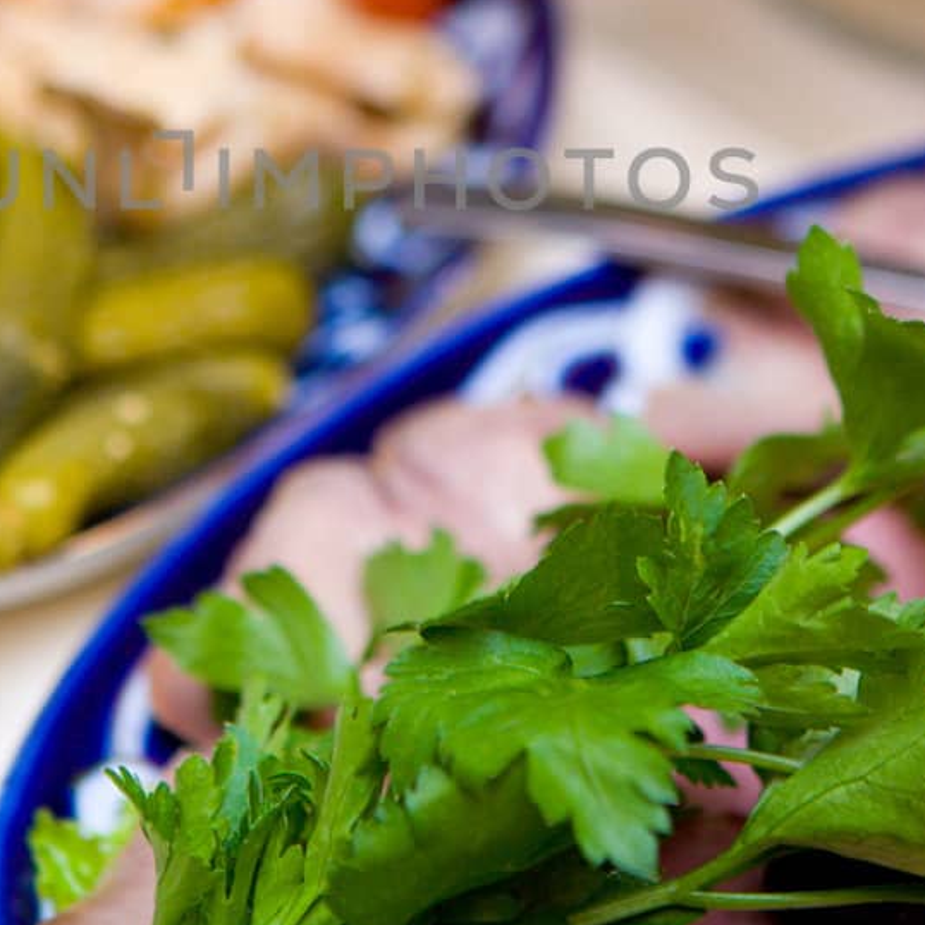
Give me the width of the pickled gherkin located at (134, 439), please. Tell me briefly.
Somewhere near 1.9 centimeters.
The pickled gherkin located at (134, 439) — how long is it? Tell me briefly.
Estimated 4.8 centimeters.
